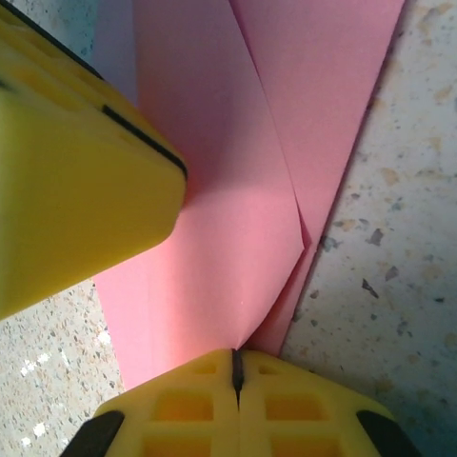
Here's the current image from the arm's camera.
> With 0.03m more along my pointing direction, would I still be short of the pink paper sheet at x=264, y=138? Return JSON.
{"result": false}
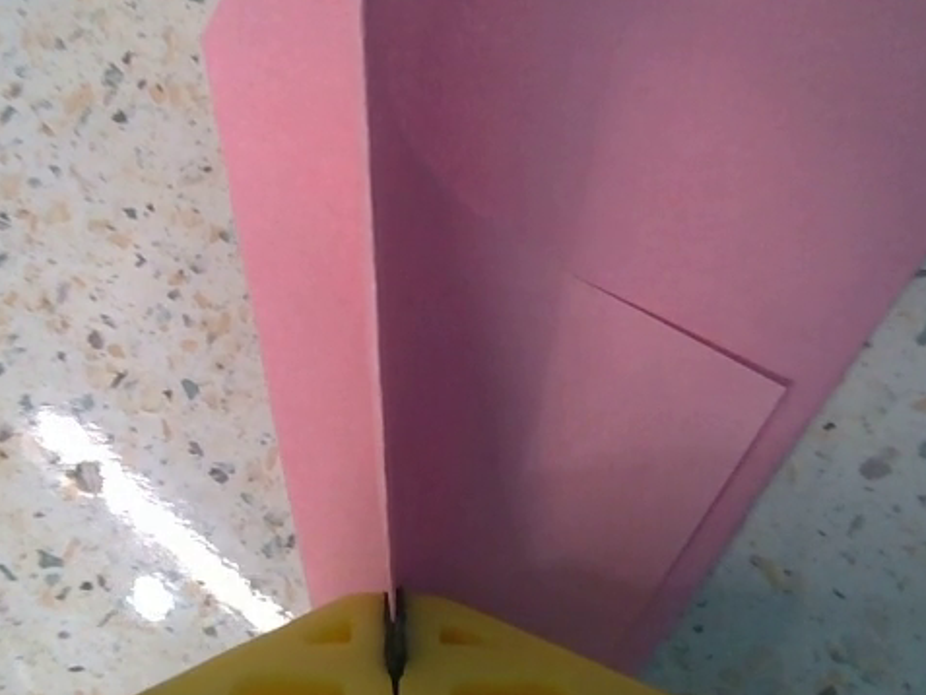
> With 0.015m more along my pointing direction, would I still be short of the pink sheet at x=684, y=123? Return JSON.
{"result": true}
